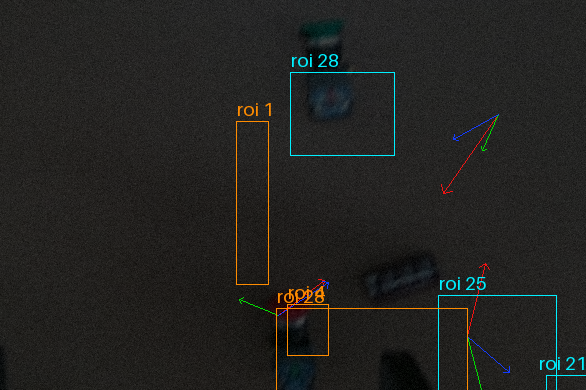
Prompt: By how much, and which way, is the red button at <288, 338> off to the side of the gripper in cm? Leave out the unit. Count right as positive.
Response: 5.5

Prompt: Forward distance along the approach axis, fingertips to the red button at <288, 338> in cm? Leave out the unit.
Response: 36.3

